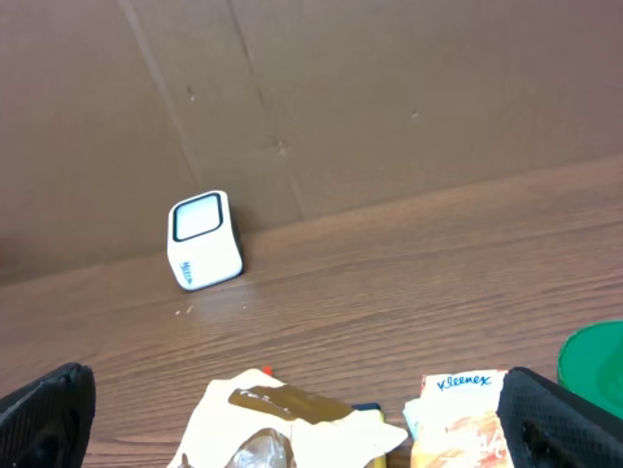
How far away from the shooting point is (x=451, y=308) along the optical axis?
38.3 centimetres

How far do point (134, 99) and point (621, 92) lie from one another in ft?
2.093

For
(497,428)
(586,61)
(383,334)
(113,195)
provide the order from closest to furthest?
(497,428), (383,334), (586,61), (113,195)

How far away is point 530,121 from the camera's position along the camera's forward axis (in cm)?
53.5

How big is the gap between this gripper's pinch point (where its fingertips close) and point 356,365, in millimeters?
274

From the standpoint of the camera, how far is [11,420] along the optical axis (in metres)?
0.068

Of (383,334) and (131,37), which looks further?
(131,37)

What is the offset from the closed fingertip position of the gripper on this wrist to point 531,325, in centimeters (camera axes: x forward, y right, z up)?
(24.2, 17.7, -3.8)

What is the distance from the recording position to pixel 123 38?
57.0 cm

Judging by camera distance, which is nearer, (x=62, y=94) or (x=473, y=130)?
(x=473, y=130)

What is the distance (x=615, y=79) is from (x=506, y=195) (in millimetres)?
176

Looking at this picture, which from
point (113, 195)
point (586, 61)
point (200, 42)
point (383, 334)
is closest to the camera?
point (383, 334)

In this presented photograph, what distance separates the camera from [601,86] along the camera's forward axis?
0.503m

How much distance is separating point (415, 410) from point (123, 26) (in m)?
0.588

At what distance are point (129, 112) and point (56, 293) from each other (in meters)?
0.335

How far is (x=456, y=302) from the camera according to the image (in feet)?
1.273

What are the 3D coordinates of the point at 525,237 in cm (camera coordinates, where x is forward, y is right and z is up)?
(44.4, 22.3, -0.3)

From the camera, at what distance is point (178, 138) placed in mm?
629

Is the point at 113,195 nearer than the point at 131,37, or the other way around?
the point at 131,37

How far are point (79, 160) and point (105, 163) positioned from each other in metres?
0.048

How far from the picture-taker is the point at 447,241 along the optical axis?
0.484m

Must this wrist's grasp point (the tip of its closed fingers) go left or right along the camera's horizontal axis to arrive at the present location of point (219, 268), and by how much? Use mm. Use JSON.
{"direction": "left", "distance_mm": 117}

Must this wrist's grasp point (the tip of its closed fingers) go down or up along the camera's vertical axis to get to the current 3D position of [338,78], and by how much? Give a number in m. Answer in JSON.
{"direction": "up", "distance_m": 0.237}

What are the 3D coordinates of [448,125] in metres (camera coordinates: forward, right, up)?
(0.553, 0.179, 0.142)

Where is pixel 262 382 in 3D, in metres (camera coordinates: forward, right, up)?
(0.337, -0.039, -0.119)

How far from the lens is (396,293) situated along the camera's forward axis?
42.5 centimetres

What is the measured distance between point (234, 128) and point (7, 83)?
37.2 centimetres
